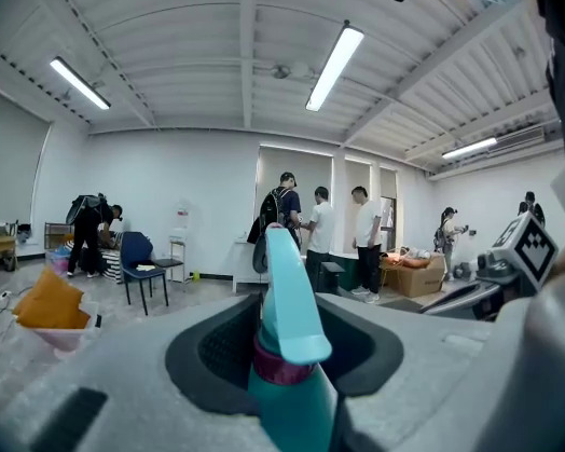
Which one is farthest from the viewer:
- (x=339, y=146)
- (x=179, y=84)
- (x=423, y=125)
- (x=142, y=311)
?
(x=339, y=146)

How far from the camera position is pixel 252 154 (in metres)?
2.92

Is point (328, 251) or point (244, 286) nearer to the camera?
point (328, 251)

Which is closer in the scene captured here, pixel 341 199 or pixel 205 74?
pixel 205 74

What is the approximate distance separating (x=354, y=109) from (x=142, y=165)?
401.4cm

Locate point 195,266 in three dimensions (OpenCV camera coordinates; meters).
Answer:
(-1.549, 0.747, 2.688)

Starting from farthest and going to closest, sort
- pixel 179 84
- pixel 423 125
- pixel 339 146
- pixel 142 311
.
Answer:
pixel 339 146 > pixel 423 125 > pixel 179 84 > pixel 142 311

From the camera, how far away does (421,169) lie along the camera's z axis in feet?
12.19

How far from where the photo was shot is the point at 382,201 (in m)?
3.71

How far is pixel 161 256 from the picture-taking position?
101.36 inches

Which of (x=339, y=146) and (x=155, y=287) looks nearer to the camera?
(x=155, y=287)

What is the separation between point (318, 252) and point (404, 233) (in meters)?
3.00

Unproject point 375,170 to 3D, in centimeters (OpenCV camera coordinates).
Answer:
(221.7, -128.8, 341.3)

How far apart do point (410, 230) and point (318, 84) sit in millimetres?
4022

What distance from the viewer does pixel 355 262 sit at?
8.431 ft

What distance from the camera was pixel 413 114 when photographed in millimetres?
1929

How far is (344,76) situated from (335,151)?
1786 millimetres

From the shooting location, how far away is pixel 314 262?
2.13 metres

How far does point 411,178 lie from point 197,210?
17.136 feet

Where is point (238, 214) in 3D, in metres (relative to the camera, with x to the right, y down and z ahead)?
(-0.786, -0.211, 2.863)

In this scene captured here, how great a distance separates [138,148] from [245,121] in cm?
229.6

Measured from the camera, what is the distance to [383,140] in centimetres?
295.1

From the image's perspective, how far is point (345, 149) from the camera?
3.29 meters
